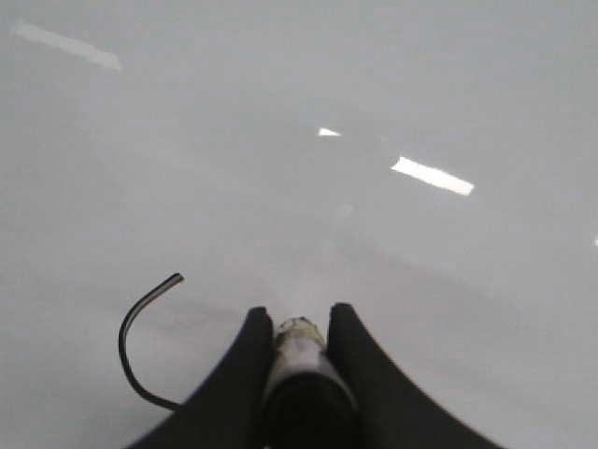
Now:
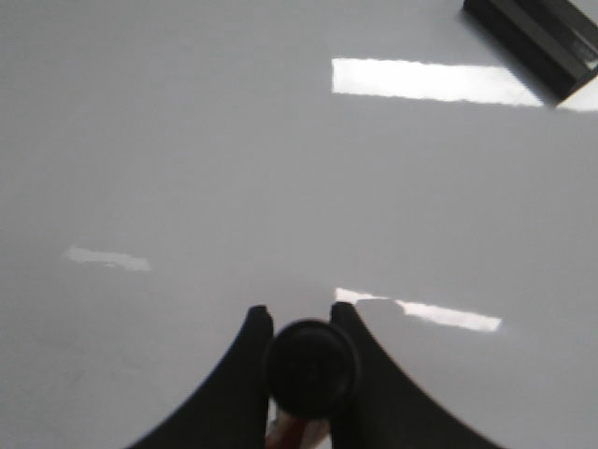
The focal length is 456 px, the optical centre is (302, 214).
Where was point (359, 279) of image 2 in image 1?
[466, 134]
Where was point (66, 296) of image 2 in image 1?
out of view
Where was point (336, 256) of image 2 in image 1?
[430, 78]
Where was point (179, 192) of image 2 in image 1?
out of view
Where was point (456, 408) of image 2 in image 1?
[584, 396]
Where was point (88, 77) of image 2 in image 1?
out of view
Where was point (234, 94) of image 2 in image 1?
out of view
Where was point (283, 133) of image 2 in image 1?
out of view
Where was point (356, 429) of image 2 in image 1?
on the gripper
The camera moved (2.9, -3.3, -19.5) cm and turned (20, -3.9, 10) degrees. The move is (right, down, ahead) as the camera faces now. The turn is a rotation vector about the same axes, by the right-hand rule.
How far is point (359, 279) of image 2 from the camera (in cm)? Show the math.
In image 1: (466, 134)
Lens distortion: small
With the camera's turn undone = (466, 134) rotated by (-20, 3.9, -10) degrees = (497, 263)
Parallax in x = 497 - 359 = 138 px
Pixels from centre = 497 - 302 = 195 px
Depth = (focal length * move right - pixels from centre * move ahead) / parallax = (456 * 2.9 - 195 * (-19.5)) / 138 = (1322.4 - (-3802.5)) / 138 = 5124.9 / 138 = 37.1 cm
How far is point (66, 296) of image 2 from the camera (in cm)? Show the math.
In image 1: out of view, so can't triangulate
Estimated depth: about 41.1 cm
